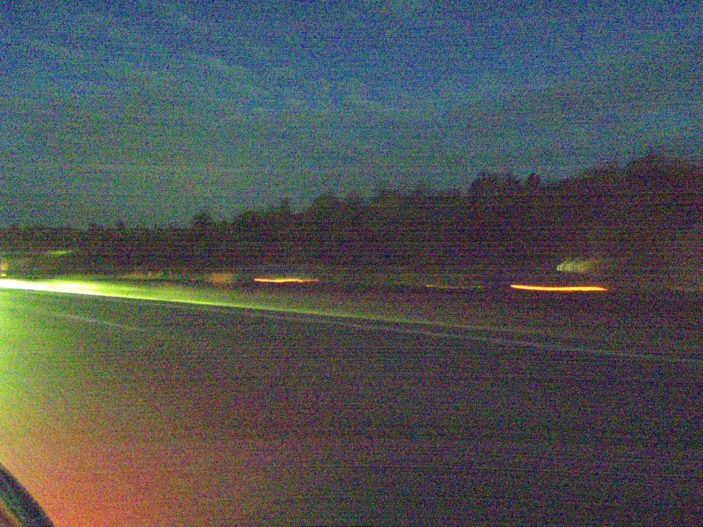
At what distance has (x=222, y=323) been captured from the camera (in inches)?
460

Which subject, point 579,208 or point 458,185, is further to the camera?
point 458,185

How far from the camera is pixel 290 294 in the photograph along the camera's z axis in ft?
47.6

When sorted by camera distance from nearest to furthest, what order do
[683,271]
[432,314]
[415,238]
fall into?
[432,314] → [683,271] → [415,238]

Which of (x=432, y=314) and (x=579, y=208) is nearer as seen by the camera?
(x=432, y=314)

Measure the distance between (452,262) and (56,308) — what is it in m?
29.9

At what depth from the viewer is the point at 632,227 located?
29797mm

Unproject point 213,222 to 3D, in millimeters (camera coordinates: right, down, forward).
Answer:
(-23901, -6828, 75822)

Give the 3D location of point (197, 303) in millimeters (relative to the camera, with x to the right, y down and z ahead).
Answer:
(-6306, 1586, 17997)

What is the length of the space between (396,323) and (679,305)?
19.0 ft

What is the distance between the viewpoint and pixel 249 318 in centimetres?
1282

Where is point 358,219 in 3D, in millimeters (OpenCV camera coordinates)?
(745, -4841, 49860)

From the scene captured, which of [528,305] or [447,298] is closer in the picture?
[528,305]

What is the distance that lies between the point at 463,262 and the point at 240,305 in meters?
26.3

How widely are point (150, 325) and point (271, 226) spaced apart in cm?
4937

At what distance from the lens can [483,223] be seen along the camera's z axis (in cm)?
4117

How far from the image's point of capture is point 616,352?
7.09 meters

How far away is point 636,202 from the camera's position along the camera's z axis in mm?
31866

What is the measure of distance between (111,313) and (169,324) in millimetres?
4252

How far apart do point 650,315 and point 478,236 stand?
34594mm

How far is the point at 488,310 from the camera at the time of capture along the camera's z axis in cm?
996

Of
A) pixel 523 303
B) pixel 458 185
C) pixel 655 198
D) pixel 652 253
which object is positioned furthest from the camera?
pixel 458 185

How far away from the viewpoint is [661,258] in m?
28.9
